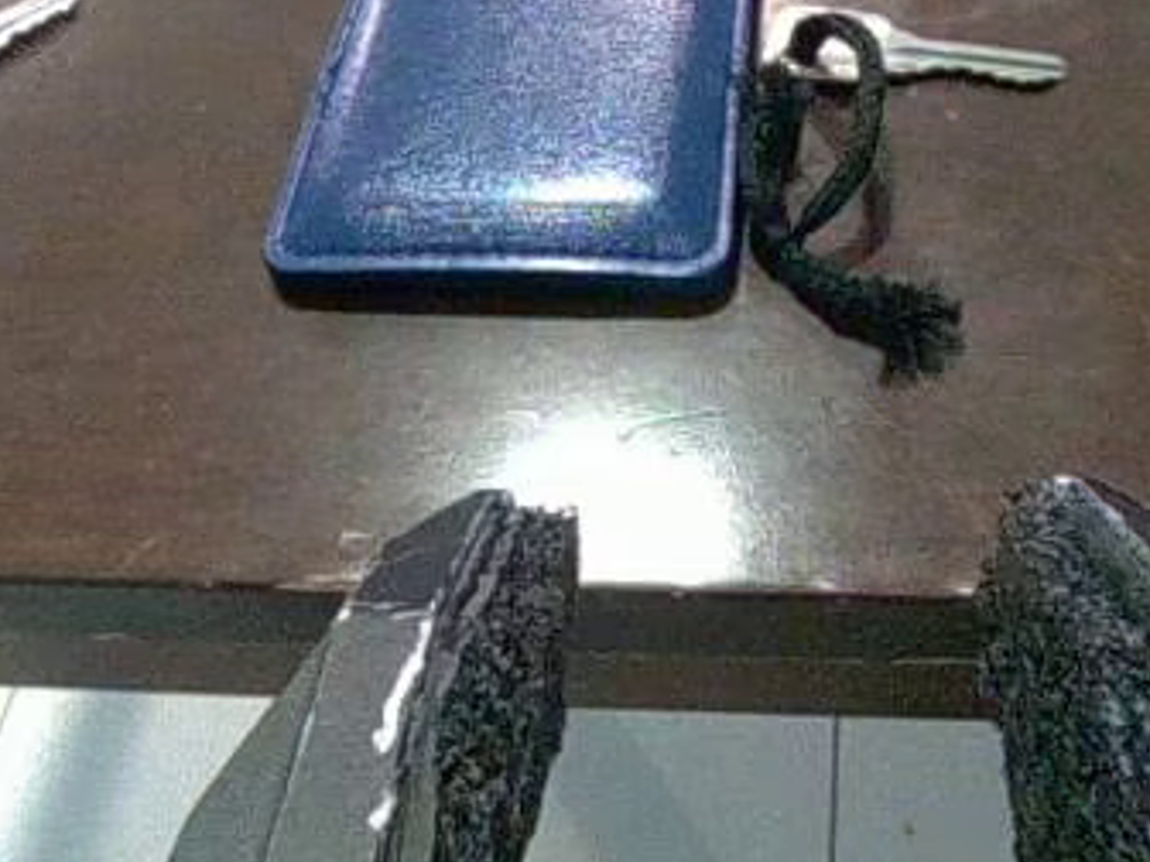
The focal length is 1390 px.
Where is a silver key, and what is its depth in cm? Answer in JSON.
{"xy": [908, 59], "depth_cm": 22.8}
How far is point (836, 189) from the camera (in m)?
0.200
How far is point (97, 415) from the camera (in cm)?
19.9
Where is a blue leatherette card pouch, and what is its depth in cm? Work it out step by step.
Position in the image: (521, 121)
Edge pixels: (323, 65), (744, 74)
Size in pixels = √((744 - 323)² + (74 - 65)²) = 421 px
Real size ≈ 6.9 cm
Distance from the camera = focal length · real size / size in pixels = 1390 · 6.9 / 421 = 22.8 cm
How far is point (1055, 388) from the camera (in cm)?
18.8
